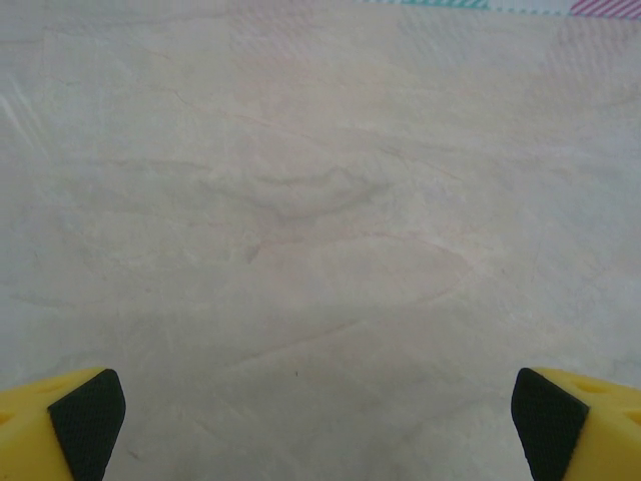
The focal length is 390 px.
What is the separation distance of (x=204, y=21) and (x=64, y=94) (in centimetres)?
13.1

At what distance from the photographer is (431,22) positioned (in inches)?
13.59

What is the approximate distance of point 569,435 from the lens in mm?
76

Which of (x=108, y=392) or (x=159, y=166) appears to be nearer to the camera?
(x=108, y=392)

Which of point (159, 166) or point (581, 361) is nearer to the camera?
point (581, 361)

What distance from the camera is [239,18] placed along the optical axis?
1.059 ft

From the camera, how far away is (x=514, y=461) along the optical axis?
0.445 ft

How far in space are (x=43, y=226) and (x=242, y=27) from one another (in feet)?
0.73

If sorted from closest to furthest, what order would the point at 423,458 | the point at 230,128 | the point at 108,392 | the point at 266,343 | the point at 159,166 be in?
the point at 108,392
the point at 423,458
the point at 266,343
the point at 159,166
the point at 230,128

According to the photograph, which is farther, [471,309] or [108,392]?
[471,309]

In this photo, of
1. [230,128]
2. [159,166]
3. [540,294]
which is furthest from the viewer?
[230,128]

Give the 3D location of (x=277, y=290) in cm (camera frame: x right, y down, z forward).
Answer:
(-1.6, 2.1, 17.0)

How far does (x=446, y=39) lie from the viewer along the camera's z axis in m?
0.33

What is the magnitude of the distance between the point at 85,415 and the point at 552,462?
3.93 inches

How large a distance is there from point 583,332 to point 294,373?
0.13 meters

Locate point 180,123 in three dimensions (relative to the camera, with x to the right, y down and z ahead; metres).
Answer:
(-0.080, -0.070, 0.233)

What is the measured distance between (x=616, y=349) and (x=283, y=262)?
0.482 feet

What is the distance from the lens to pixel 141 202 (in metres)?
0.19

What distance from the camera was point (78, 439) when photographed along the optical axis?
82mm

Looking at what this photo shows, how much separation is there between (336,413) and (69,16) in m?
0.35

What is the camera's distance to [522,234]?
200 mm

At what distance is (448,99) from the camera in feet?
0.89

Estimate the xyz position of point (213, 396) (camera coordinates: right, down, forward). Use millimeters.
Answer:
(-36, 56, 142)
